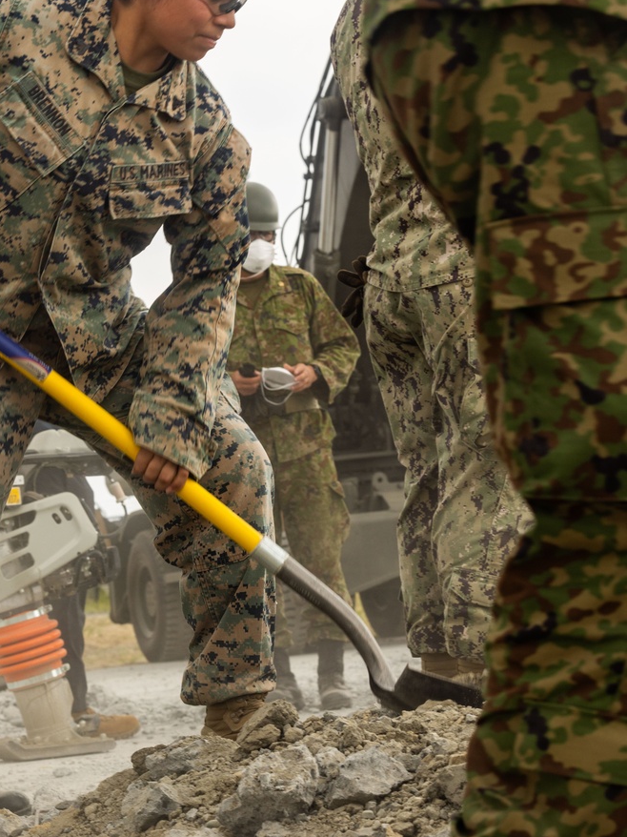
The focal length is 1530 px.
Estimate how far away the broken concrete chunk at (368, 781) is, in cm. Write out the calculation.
Opposite edges: (325, 803), (409, 772)
True size ≈ 20.5 cm
Size in the image = sqrt((409 - 325)^2 + (803 - 772)^2) = 90 px
Distance from the camera = focal length * true size / size in the image = 1530 * 20.5 / 90 = 348.5 cm
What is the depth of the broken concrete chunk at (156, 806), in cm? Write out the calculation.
Opposite edges: (122, 817), (176, 789)
True size ≈ 14.5 cm
Size in the image = sqrt((176 - 122)^2 + (817 - 789)^2) = 61 px
Distance from the camera = focal length * true size / size in the image = 1530 * 14.5 / 61 = 363.7 cm
